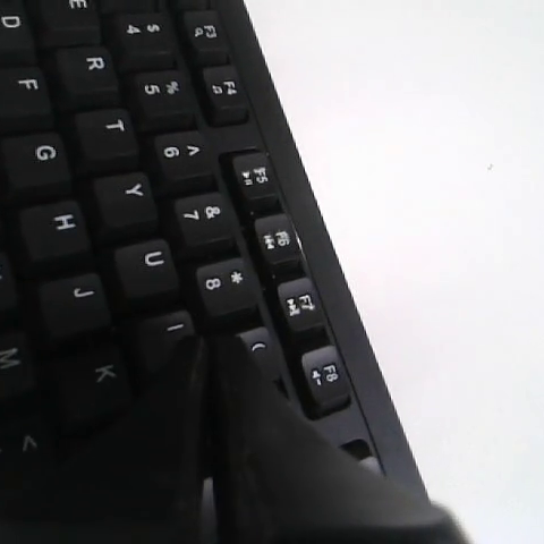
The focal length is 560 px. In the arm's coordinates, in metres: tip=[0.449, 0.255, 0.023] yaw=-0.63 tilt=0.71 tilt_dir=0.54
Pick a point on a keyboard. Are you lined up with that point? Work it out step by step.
Keyboard: at (79, 195)
Spot straight below the gripper: (189, 406)
Offset right in the picture ~ -0.029 m
Offset up in the picture ~ 0.051 m
Picture right, in the arm's axes = (cos(yaw), sin(yaw)) = (cos(-0.63), sin(-0.63)) = (0.808, -0.589)
Picture up, in the arm's axes = (-sin(yaw), cos(yaw)) = (0.589, 0.808)
Move = offset right * picture right + offset up * picture up = -0.029 * (0.808, -0.589) + 0.051 * (0.589, 0.808) = (0.007, 0.058) m
Goal = tip + move = (0.449, 0.255) + (0.007, 0.058) = (0.456, 0.313) m
Length of the move = sqrt(0.007**2 + 0.058**2) = 0.058 m
Lined up (within 0.02 m)? 0.058 >= 0.02, so no
